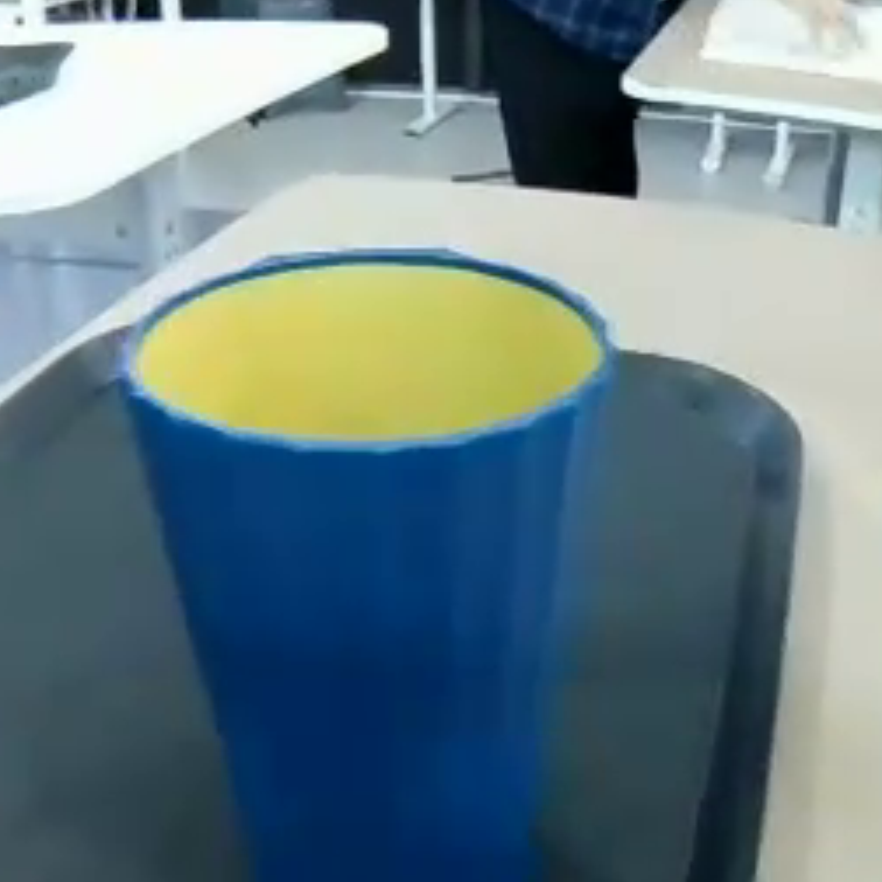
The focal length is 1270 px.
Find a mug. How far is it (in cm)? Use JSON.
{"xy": [372, 582], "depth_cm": 18.2}
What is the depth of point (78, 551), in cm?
36.0
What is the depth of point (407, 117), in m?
4.299
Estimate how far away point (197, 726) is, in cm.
29.8
